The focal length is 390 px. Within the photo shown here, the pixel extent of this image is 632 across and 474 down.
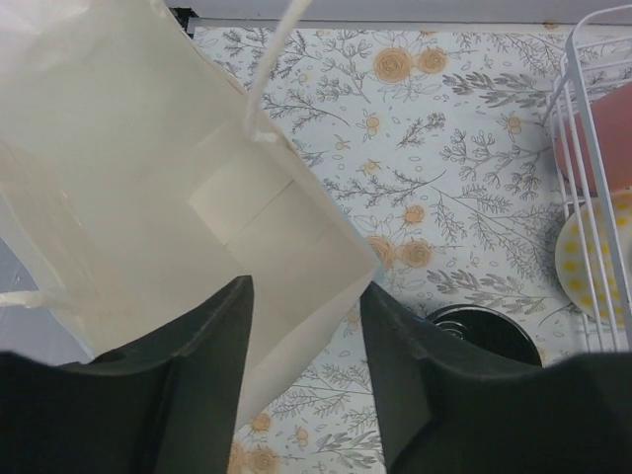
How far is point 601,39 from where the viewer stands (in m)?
0.373

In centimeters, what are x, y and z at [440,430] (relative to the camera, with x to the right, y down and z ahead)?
(2.2, 3.1, 6.2)

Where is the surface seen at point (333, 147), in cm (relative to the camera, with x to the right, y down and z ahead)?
(2.7, -9.9, 41.4)

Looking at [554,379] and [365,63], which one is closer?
[554,379]

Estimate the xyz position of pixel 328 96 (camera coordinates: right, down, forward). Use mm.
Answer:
(22, -157, 421)

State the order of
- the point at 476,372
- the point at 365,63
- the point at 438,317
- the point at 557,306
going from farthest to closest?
the point at 365,63
the point at 557,306
the point at 438,317
the point at 476,372

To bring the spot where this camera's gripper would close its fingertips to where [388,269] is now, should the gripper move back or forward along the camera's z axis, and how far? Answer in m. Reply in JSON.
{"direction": "forward", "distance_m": 0.241}

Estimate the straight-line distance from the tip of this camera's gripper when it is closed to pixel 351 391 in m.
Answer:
0.275

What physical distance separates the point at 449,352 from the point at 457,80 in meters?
0.388

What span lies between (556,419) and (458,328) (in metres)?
0.277

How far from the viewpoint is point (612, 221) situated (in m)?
0.249

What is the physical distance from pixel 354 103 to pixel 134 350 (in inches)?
15.20

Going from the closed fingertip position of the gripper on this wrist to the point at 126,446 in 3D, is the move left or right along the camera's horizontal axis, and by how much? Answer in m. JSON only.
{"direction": "left", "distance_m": 0.025}

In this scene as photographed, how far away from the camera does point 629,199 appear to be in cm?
31.1

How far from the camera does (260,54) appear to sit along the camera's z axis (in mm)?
444

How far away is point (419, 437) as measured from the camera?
72 mm

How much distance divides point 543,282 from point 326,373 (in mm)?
226

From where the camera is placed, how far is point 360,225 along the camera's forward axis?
40.1 centimetres

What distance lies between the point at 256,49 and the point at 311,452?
44.2 cm

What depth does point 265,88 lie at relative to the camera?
0.437m

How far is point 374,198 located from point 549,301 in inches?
7.51

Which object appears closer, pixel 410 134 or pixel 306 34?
pixel 410 134

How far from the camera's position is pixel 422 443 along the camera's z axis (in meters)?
0.071

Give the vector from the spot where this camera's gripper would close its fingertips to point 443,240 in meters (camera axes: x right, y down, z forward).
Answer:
(0.136, -0.018, 0.233)

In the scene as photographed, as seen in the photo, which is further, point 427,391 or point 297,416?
point 297,416

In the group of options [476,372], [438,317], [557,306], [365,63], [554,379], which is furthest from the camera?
[365,63]

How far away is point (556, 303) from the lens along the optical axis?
14.06 inches
